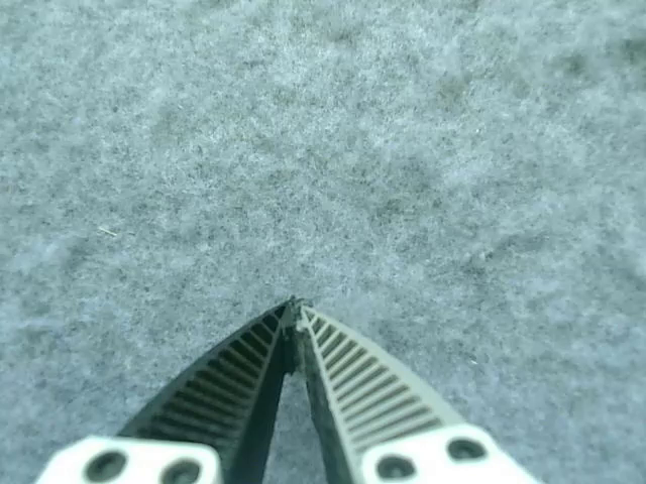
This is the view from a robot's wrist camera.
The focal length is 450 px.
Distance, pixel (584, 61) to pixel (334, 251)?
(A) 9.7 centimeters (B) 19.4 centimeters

A

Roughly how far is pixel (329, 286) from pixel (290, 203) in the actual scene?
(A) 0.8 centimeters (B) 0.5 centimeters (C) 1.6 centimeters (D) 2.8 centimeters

D

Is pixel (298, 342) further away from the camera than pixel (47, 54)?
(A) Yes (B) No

B

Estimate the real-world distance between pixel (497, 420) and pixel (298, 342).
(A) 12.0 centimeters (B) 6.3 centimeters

B

